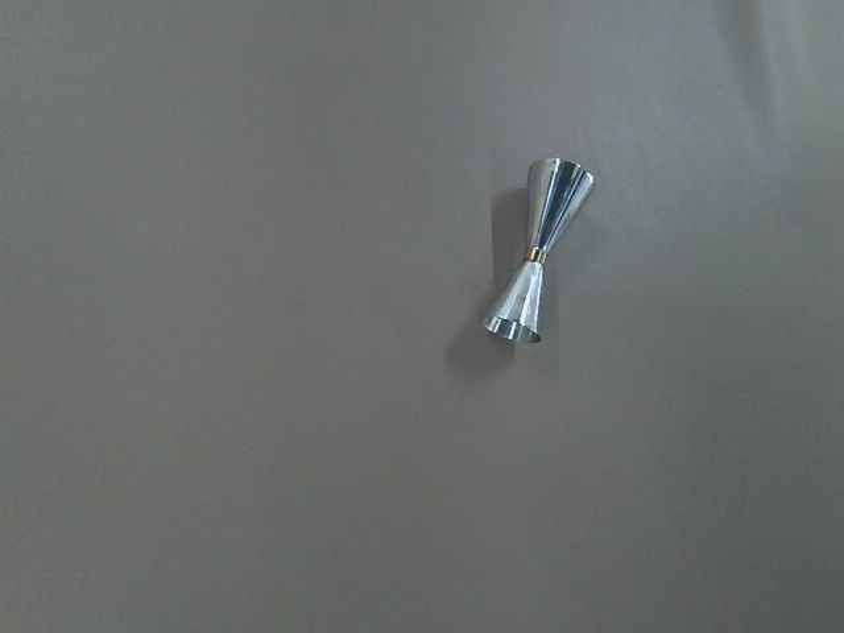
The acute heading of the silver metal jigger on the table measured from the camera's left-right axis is 74 degrees.
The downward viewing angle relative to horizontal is 72 degrees.
